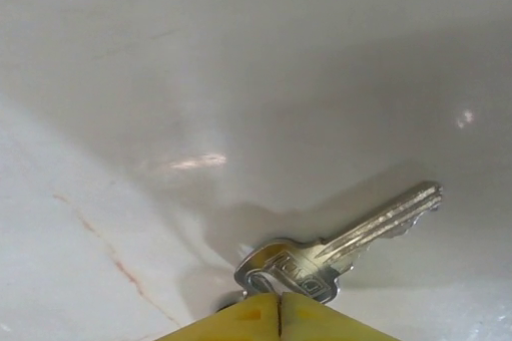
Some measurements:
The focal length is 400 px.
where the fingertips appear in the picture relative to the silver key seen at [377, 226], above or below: below
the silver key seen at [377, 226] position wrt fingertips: right by 2.2 cm; up by 2.2 cm; forward by 0.5 cm
